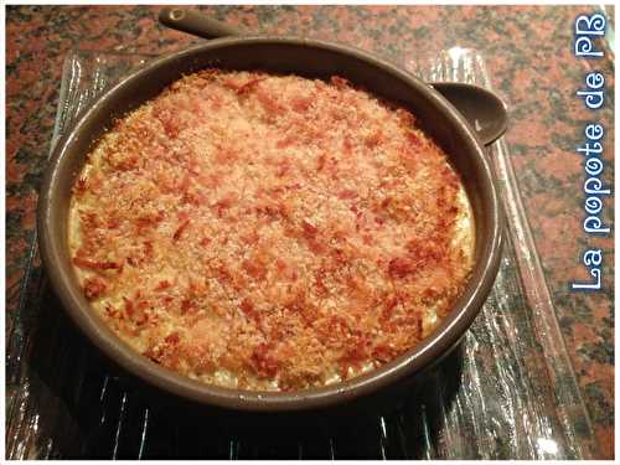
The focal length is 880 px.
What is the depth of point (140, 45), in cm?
69.3
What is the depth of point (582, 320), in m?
0.593
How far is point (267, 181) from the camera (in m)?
0.533
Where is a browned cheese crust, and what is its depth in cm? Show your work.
Pixel: (269, 230)
Endpoints: (72, 218), (470, 241)
Apparent size = √((470 − 72)² + (241 − 218)²) = 399 px
Physical size ≈ 23.3 cm
Distance = focal length × physical size ÷ apparent size = 880 × 23.3 ÷ 399 = 51.4 cm
